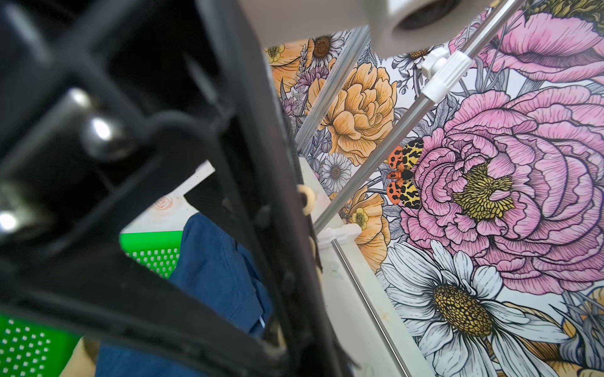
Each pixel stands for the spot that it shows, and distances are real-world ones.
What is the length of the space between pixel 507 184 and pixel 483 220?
71 mm

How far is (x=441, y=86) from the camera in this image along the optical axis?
0.860ft

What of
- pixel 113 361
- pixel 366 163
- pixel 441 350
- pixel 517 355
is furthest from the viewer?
pixel 441 350

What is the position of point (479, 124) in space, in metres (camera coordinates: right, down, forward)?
(0.355, -0.131, 0.410)

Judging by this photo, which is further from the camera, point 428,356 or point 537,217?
point 428,356

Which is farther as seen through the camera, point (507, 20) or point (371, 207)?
point (371, 207)

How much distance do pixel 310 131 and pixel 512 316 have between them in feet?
2.16

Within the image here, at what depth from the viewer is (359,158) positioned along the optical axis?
0.62 meters

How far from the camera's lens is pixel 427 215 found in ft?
1.58

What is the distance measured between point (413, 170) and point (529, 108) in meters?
0.20

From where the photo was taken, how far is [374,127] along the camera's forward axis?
22.92 inches

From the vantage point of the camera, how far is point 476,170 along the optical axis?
0.41 m

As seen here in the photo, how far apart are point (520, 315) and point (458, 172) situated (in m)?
0.26

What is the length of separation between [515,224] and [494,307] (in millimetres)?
150

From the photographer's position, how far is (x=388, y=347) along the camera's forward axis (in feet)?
1.41

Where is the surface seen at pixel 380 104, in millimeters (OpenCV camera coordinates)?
(225, -233, 568)

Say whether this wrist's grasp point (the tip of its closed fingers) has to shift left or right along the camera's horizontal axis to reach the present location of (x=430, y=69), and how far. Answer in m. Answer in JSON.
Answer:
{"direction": "right", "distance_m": 0.171}

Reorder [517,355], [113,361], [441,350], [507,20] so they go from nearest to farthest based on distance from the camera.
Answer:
[113,361] → [507,20] → [517,355] → [441,350]

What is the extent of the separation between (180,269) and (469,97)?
0.58 m

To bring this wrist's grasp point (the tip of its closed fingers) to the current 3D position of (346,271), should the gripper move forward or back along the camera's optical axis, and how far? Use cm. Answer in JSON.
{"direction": "forward", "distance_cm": 39.7}

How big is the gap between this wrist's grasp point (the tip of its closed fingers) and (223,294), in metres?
0.17

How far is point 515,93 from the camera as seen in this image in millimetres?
371

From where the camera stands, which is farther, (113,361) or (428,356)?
(428,356)

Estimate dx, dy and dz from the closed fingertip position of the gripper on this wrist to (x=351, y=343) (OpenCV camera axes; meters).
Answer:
(0.106, 0.216, 0.318)

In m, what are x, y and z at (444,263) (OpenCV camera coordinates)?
(0.321, 0.134, 0.458)

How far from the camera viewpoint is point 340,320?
434 millimetres

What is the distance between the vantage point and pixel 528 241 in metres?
0.36
